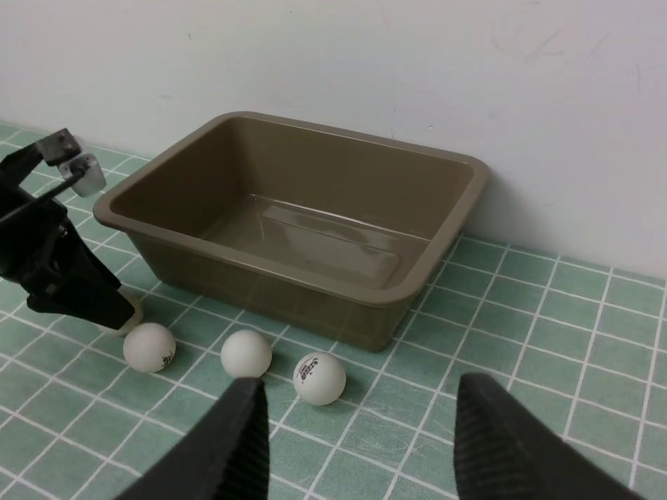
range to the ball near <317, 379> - 47.7 cm
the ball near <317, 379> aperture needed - 3.9 cm
